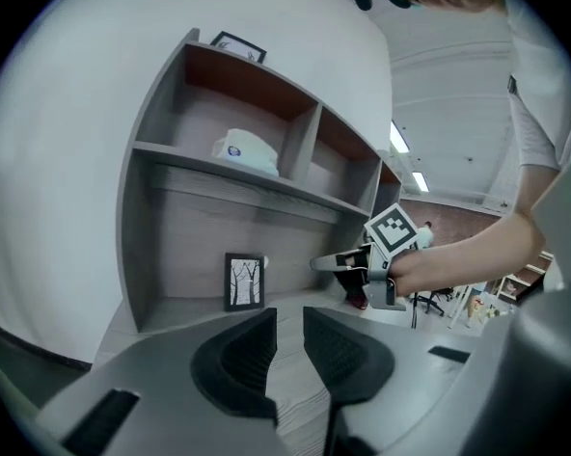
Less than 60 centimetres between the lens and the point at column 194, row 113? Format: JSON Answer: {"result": true}
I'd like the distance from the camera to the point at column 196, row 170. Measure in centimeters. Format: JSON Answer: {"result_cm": 28.3}
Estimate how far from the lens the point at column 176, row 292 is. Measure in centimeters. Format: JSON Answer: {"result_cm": 32.1}
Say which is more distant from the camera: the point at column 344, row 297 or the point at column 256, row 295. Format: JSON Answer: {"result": "point at column 344, row 297"}
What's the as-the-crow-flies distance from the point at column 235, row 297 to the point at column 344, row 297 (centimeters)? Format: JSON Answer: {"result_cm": 39.7}
